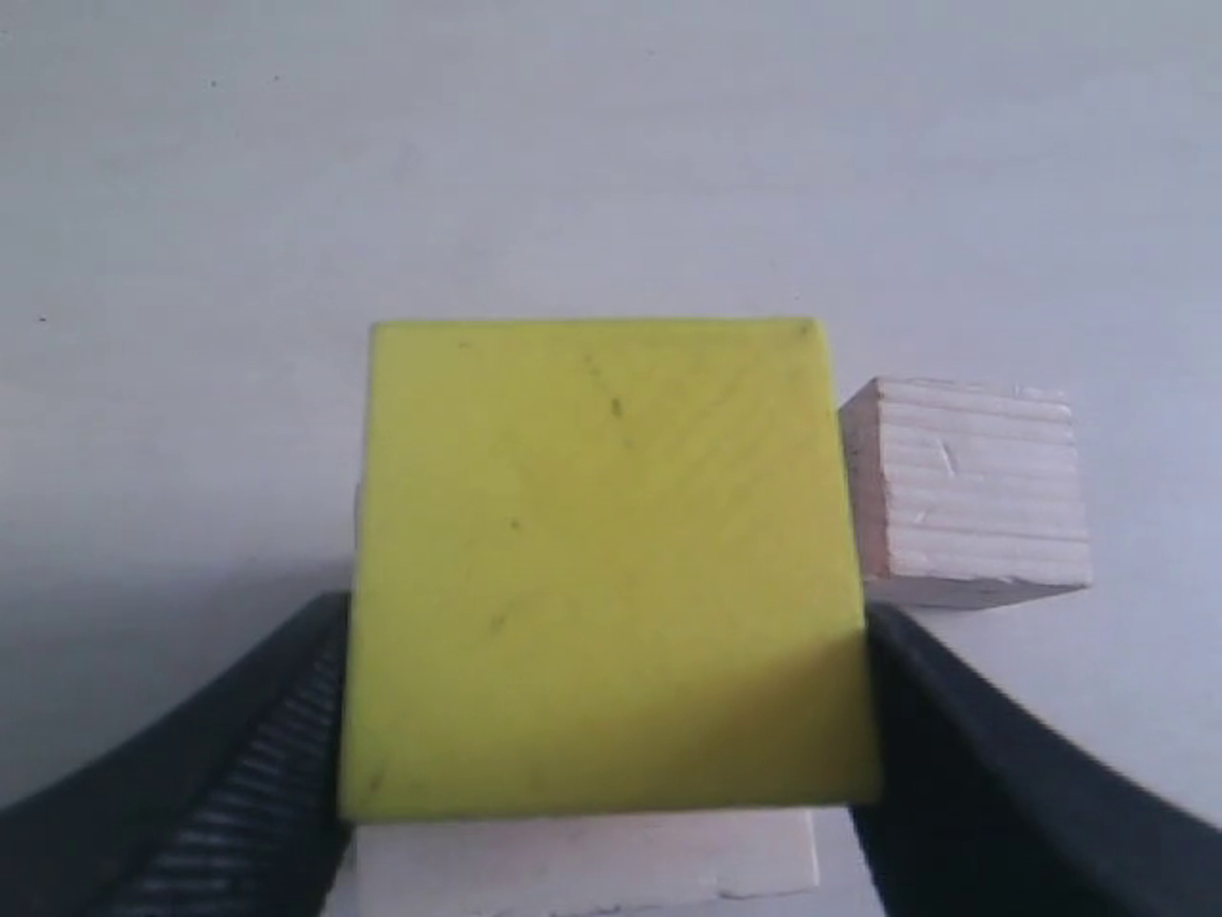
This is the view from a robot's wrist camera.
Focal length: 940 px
Q: the bright yellow cube at pixel <600, 562>, width
Roughly is fine. Answer in a sentence.
A: Edge to edge, the bright yellow cube at pixel <600, 562> spans 5 cm.
Q: Estimate how far from the lens the bright yellow cube at pixel <600, 562> is. Roughly is fine. Answer in a sentence.
A: The camera sees the bright yellow cube at pixel <600, 562> at a depth of 10 cm.
